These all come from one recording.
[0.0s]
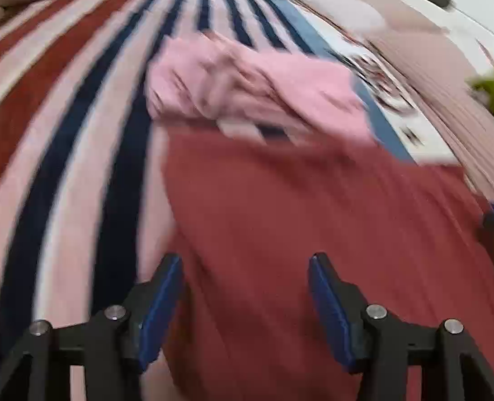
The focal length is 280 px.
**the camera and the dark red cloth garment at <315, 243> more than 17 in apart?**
no

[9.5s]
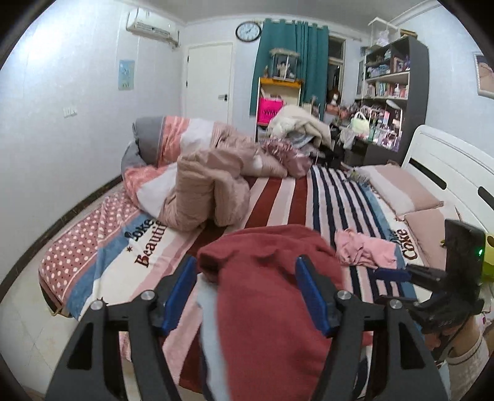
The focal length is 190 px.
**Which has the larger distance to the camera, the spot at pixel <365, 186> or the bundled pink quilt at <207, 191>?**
the spot at pixel <365, 186>

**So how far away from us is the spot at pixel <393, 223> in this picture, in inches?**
approx. 31.0 in

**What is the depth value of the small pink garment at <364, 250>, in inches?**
approx. 22.6 in

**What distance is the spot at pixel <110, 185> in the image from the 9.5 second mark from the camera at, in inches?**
approx. 73.8 in

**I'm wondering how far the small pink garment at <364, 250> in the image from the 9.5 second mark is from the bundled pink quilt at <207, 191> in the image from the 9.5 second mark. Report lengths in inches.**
approx. 22.5 in

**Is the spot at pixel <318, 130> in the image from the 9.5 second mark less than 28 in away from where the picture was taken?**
no

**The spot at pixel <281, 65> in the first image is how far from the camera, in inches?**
approx. 12.3 in

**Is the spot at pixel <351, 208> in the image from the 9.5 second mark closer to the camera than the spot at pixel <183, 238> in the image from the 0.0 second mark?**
no

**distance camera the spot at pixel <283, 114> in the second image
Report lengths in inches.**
approx. 69.2 in

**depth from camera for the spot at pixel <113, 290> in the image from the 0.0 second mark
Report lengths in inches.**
approx. 6.0 in

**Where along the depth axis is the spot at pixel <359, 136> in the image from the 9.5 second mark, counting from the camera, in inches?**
approx. 59.2 in

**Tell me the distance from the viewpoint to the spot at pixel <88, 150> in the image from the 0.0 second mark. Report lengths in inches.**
approx. 8.4 in

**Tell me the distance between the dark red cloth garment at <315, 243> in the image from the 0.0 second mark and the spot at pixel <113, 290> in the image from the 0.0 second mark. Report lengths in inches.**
approx. 5.5 in

